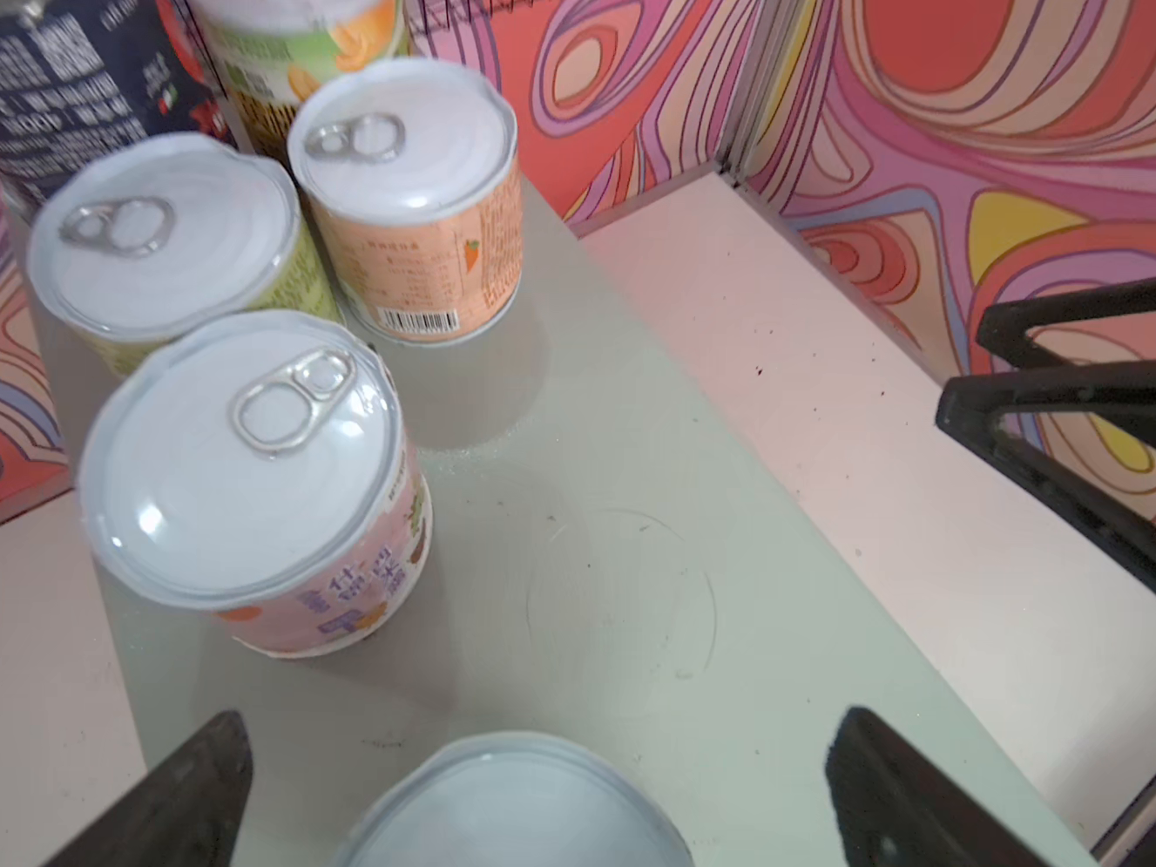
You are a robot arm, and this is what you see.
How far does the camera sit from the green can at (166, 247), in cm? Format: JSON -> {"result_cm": 17.4}
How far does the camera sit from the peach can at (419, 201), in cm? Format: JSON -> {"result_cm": 18.4}
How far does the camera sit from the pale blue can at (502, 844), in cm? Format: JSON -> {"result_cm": 10.9}
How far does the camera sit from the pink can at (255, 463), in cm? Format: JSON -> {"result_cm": 14.3}
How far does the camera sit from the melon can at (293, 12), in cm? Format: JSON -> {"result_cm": 18.9}
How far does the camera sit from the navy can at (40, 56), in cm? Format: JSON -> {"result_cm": 16.1}
